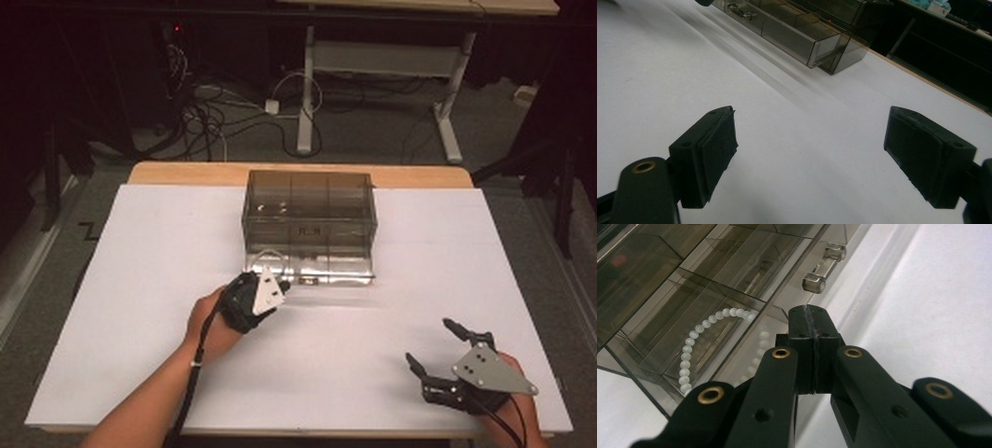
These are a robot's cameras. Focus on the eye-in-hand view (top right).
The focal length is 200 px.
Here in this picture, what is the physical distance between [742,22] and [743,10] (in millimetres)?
14

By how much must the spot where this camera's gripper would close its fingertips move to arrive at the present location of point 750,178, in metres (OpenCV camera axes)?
(-0.039, 0.039, 0.026)

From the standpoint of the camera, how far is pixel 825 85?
0.880 feet

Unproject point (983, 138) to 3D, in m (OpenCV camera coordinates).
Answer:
(0.275, 0.039, 0.293)

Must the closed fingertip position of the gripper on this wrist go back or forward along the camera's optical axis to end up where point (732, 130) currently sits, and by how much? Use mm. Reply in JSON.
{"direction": "back", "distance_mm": 18}

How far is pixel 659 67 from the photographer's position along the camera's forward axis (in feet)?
0.64

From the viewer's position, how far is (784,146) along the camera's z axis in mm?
169

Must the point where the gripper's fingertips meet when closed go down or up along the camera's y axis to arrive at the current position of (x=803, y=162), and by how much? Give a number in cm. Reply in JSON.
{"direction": "down", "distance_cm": 3.4}

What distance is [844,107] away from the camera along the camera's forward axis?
0.791 ft

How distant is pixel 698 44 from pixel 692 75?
0.07 m

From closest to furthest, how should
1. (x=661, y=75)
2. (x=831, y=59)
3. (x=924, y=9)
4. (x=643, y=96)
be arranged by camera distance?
1. (x=643, y=96)
2. (x=661, y=75)
3. (x=831, y=59)
4. (x=924, y=9)

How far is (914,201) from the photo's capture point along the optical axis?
167 millimetres

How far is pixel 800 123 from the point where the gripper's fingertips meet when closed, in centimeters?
8.4

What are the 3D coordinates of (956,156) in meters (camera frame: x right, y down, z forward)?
(0.054, 0.015, 0.066)

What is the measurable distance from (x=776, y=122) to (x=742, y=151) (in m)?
0.04

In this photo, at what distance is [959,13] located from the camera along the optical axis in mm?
1345

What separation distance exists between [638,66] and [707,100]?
0.07 m

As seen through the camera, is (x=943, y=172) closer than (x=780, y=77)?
Yes

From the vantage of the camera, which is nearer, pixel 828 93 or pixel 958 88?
pixel 828 93

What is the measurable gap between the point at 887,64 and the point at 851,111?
0.750 feet

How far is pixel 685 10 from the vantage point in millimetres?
309

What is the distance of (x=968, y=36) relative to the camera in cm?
94.3

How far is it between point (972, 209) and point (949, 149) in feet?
0.07

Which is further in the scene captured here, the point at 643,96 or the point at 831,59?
the point at 831,59

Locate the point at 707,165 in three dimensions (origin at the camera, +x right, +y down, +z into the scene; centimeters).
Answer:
(-3.0, 1.9, 7.0)

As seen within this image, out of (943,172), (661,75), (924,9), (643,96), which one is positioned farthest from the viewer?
(924,9)

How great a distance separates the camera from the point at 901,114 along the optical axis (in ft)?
0.30
